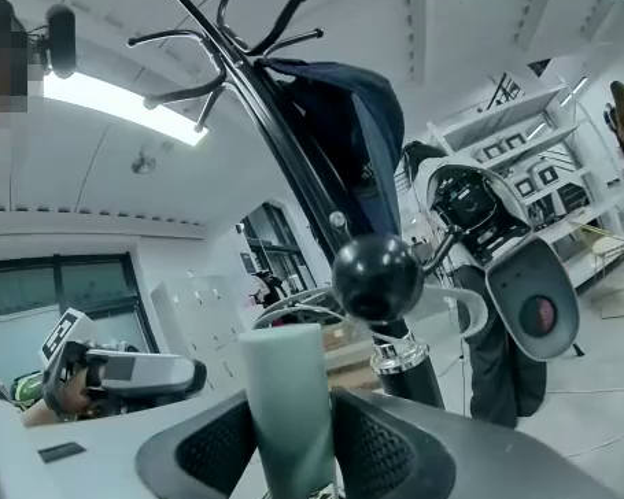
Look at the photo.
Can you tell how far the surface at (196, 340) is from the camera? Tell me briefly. Roughly 1.87 m.
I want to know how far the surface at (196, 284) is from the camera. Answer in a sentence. The camera is 2.25 m from the surface at (196, 284).
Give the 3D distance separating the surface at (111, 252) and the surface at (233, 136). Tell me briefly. Somewhere around 2.17 m.
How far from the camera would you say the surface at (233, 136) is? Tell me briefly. Looks like 2.06 m.
